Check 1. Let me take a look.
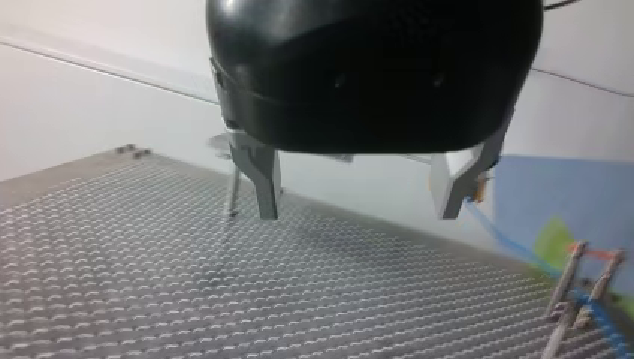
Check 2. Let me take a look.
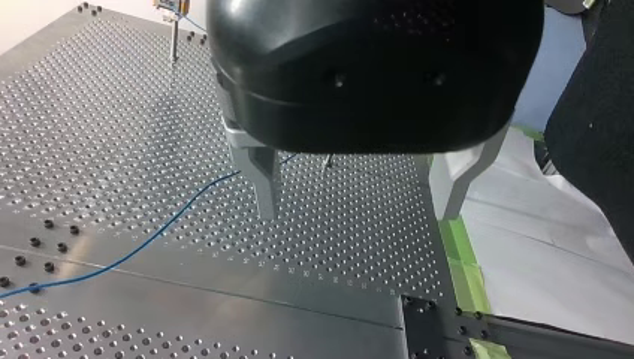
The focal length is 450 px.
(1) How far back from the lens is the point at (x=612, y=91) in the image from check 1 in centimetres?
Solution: The point at (x=612, y=91) in the image from check 1 sits about 102.6 cm away.
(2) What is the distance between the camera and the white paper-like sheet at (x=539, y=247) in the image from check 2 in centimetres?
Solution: The white paper-like sheet at (x=539, y=247) in the image from check 2 sits about 78.7 cm away.
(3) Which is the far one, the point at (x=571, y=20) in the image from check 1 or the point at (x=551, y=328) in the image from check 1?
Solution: The point at (x=571, y=20) in the image from check 1, by depth.
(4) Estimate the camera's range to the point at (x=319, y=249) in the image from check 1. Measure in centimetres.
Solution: It's 58.8 cm away.
